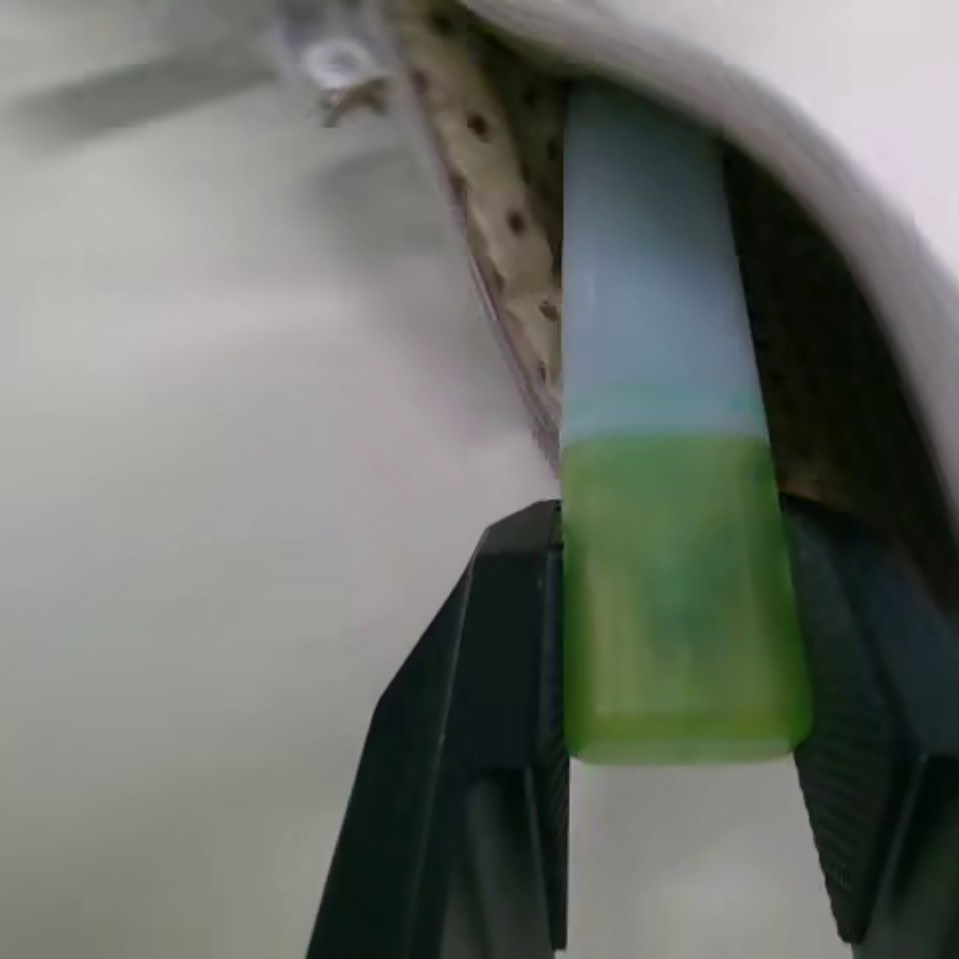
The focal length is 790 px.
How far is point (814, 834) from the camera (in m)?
0.08
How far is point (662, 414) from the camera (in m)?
0.09
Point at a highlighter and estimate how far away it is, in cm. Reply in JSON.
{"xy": [674, 580], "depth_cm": 7.9}
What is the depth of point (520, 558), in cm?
7.6
